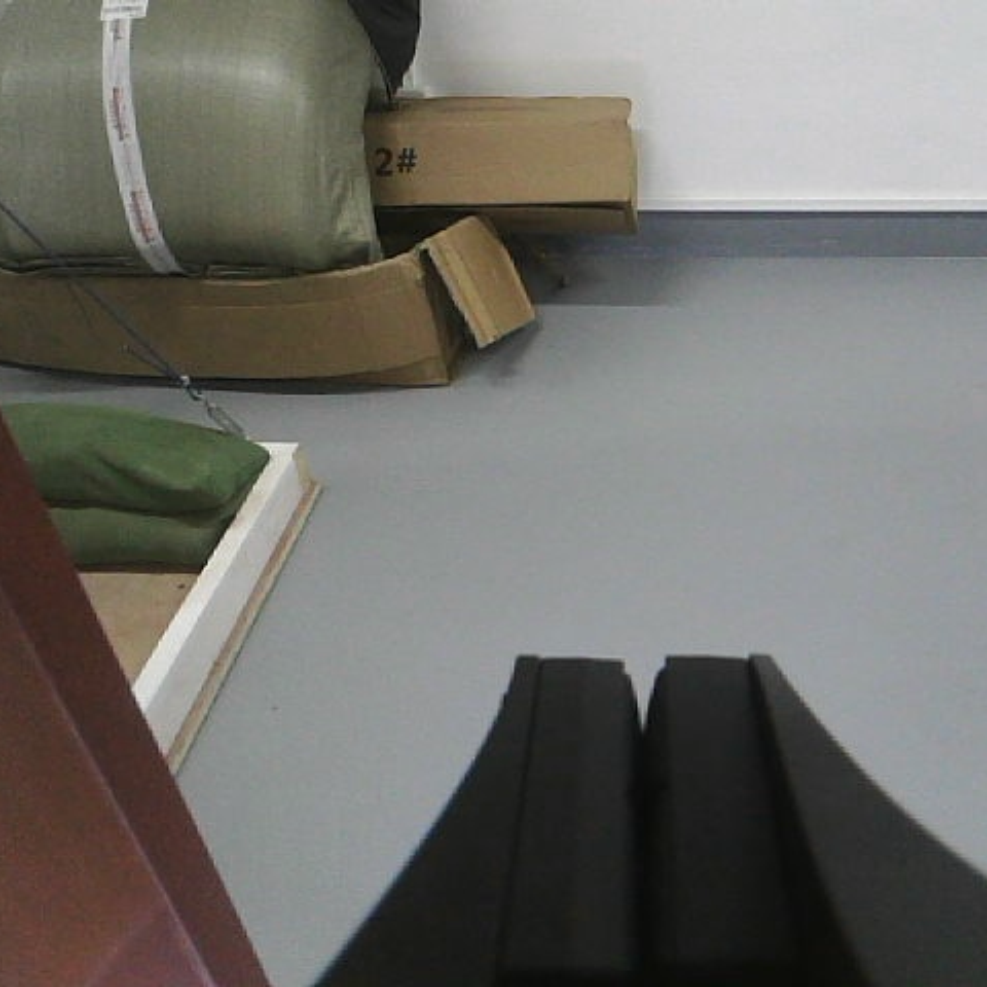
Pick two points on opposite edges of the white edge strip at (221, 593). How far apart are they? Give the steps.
True size ≈ 7.7 cm
Endpoints: (197, 581), (245, 606)
Size in pixels = √((245 − 197)² + (606 − 581)²) = 54 px
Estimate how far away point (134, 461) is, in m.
1.416
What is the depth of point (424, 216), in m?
1.974
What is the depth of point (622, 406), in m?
1.851
